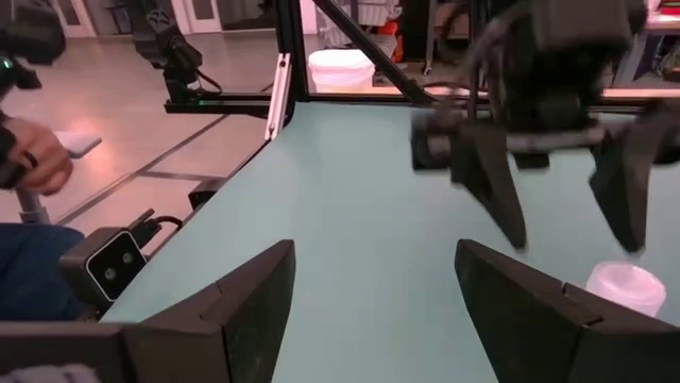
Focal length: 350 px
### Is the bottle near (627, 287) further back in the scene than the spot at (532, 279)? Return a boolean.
true

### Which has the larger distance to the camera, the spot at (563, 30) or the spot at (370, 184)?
I think the spot at (370, 184).

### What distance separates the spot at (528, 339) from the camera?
Somewhere near 7.1 centimeters.

